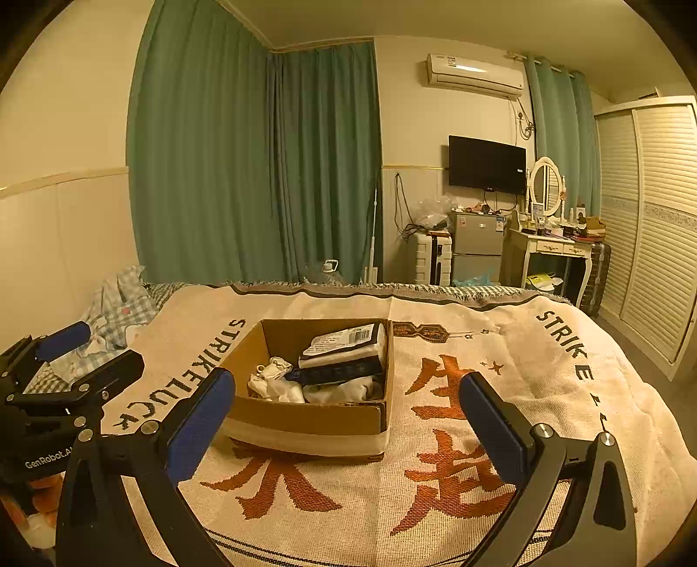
(1) Checking: how far is the blanket at (436, 480) from the cardboard box at (305, 419)?
Options: 13.9 inches | 6.6 inches | 3.2 inches
Solution: 6.6 inches
(2) camera to the blanket at (436, 480) distance pls
Options: 4.7 inches | 1.2 inches | 9.5 inches | 2.4 inches
Solution: 9.5 inches
(3) Okay, the cardboard box at (305, 419) versus the surface at (379, 263): which one's closer to the camera?
Options: the surface at (379, 263) | the cardboard box at (305, 419)
Solution: the cardboard box at (305, 419)
(4) How far away does the surface at (160, 333) sit from the point where this was shot?
Options: 18.2 inches | 35.8 inches
Solution: 18.2 inches
(5) Give the depth of the surface at (146, 386) relative to the camera.
Options: 12.9 inches | 7.1 inches
Solution: 12.9 inches
(6) What's the distance from my viewpoint to the surface at (381, 73)?
Options: 41.7 inches | 67.6 inches
Solution: 67.6 inches
(7) How far is it from the surface at (379, 263) over to the surface at (255, 273)?
Options: 69.1 inches | 23.5 inches | 40.3 inches
Solution: 40.3 inches
